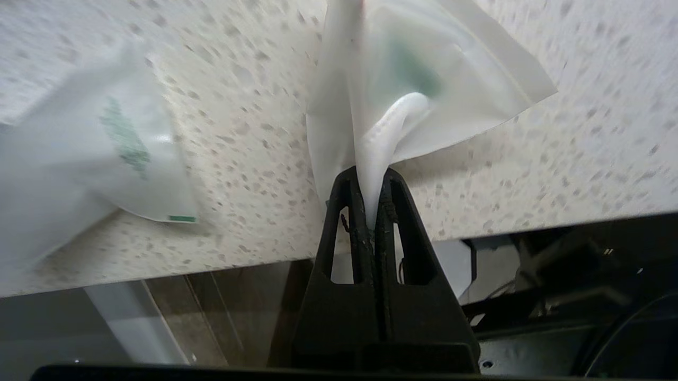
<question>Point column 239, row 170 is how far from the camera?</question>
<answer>13.7 cm</answer>
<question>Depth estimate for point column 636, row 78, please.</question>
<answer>11.8 cm</answer>
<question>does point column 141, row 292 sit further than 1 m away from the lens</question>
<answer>no</answer>
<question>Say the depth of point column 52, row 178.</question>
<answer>11.2 cm</answer>
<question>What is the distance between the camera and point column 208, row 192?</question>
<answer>14.2 cm</answer>
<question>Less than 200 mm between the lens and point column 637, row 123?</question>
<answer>yes</answer>
